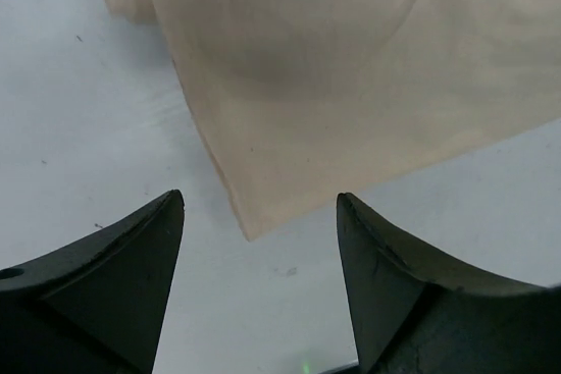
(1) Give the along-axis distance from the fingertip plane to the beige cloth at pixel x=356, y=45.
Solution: About 10.4 cm, forward only.
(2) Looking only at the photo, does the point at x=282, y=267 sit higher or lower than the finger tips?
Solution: The point at x=282, y=267 is lower in the photo.
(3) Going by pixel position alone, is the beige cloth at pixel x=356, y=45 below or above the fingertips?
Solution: The beige cloth at pixel x=356, y=45 appears above the fingertips in the picture.
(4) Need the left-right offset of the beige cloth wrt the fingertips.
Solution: 4.8 cm right.
